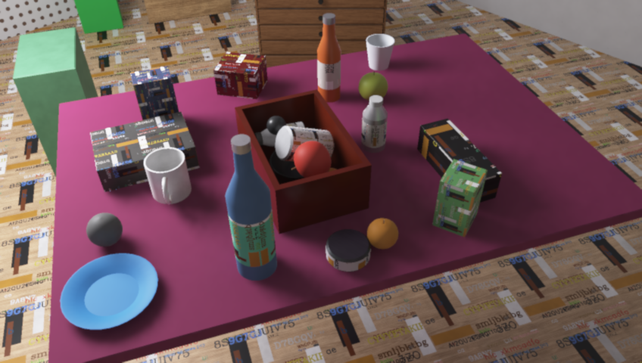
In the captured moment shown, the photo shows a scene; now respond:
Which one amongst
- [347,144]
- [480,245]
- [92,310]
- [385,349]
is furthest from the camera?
[385,349]

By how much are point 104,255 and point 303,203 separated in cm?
40.3

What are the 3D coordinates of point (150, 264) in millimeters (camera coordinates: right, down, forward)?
(-321, 156, 1047)

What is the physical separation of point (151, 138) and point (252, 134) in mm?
256

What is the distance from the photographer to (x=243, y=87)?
4.859ft

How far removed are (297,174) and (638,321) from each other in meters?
1.423

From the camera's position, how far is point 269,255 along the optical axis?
1.011m

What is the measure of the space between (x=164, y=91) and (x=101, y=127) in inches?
8.63

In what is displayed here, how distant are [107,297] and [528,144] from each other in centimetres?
99.1

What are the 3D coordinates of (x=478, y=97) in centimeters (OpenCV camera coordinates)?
(42.1, -22.4, 149.2)

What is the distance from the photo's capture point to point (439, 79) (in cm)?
156.3

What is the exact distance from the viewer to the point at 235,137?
0.873 metres

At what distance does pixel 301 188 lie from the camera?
3.511 ft

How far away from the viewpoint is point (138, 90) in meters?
1.297

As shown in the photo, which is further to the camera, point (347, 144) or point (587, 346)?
point (587, 346)

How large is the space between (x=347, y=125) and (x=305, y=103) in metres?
0.147

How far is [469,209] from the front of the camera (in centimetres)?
106.5

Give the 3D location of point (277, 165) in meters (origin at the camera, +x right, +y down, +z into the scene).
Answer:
(-0.099, -0.035, 1.262)

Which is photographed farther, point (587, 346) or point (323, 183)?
point (587, 346)

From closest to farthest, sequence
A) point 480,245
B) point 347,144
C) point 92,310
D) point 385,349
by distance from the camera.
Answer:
point 92,310
point 480,245
point 347,144
point 385,349

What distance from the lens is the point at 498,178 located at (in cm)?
116.0

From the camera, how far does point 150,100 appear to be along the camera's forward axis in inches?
52.18
